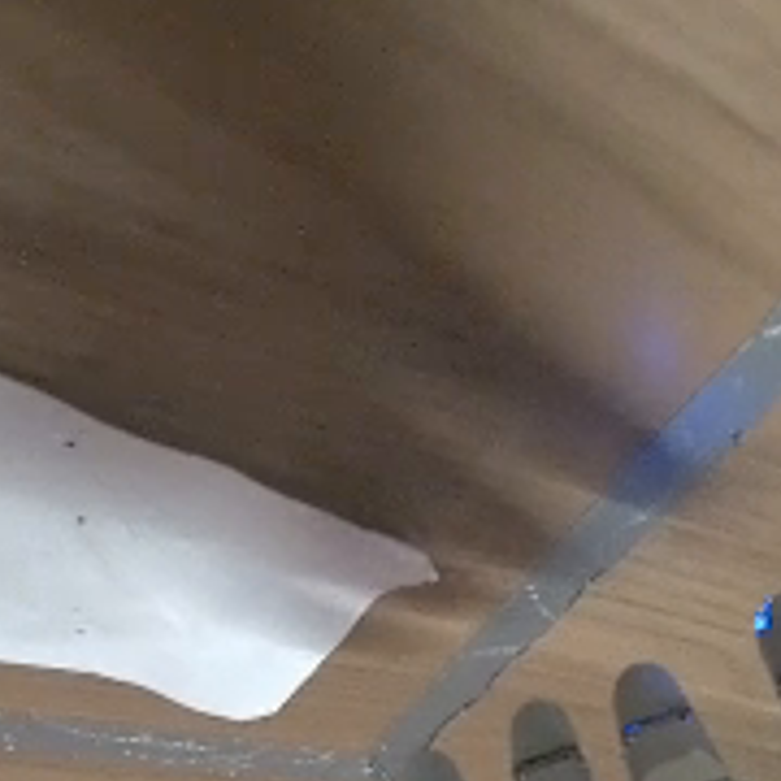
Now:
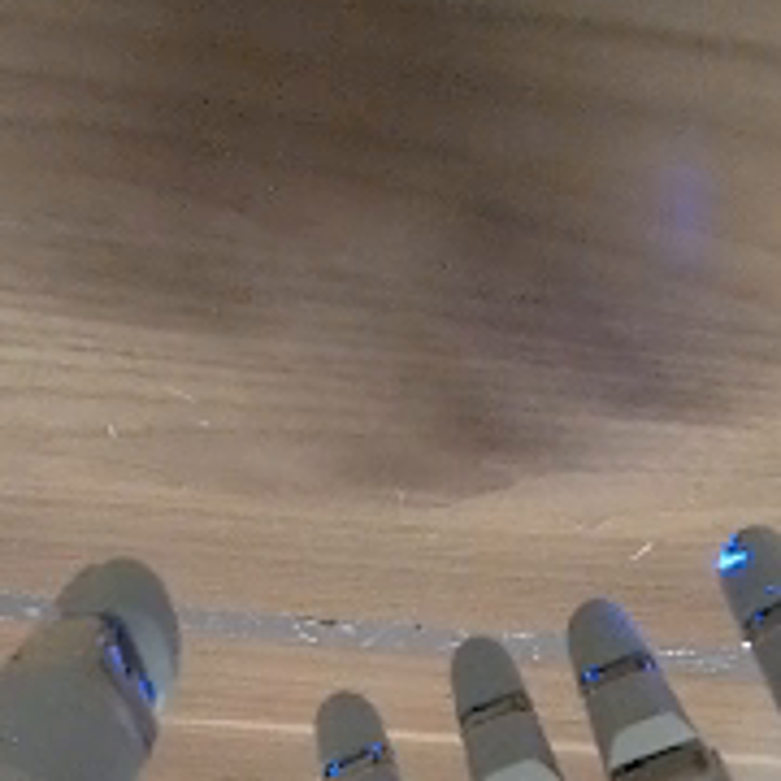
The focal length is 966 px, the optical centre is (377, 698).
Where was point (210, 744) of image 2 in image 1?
out of view
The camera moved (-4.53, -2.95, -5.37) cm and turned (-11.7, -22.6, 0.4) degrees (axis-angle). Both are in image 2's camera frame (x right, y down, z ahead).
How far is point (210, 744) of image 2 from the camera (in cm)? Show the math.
In image 1: out of view, so can't triangulate
Depth by eye ~ 42.2 cm
